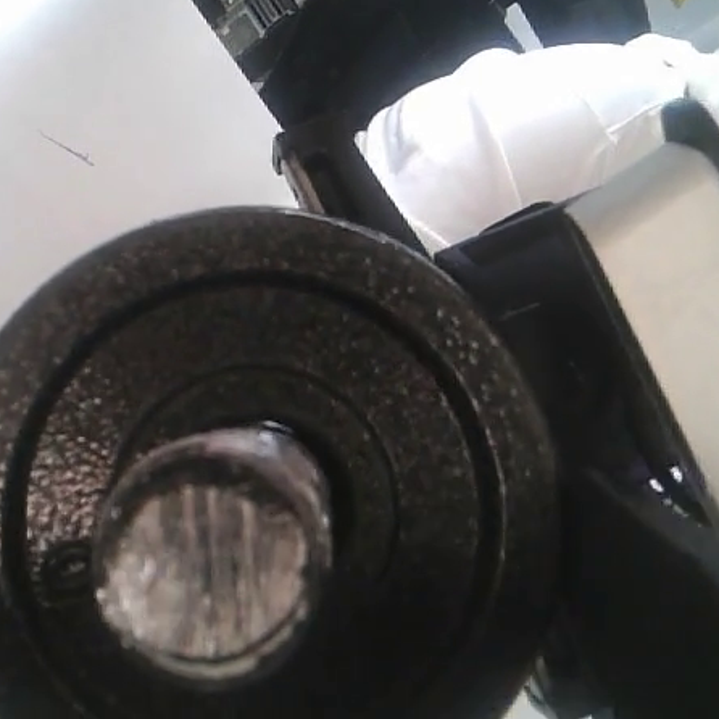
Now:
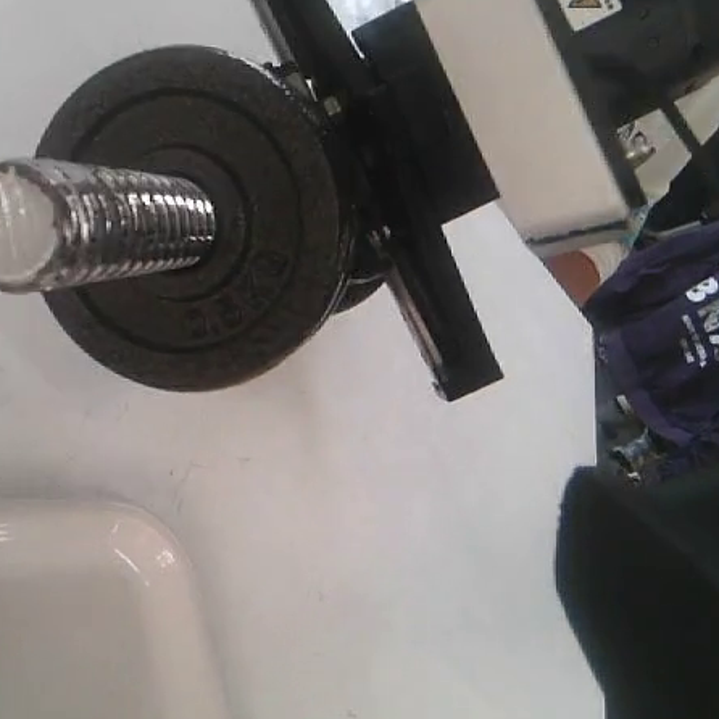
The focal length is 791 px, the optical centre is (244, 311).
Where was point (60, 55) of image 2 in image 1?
[23, 237]
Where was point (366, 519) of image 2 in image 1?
out of view
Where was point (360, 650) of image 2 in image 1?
out of view
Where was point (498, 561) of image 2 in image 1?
out of view
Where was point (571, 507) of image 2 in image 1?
on the gripper
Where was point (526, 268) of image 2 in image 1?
hidden
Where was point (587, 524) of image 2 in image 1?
on the gripper
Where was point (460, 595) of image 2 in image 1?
out of view
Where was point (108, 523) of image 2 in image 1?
out of view
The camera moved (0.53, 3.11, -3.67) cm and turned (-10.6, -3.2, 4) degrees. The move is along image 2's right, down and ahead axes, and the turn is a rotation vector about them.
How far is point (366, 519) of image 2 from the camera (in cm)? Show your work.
In image 1: out of view, so can't triangulate
Depth ≈ 35.8 cm
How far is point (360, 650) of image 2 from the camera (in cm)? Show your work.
In image 1: out of view, so can't triangulate
Depth ≈ 31.3 cm
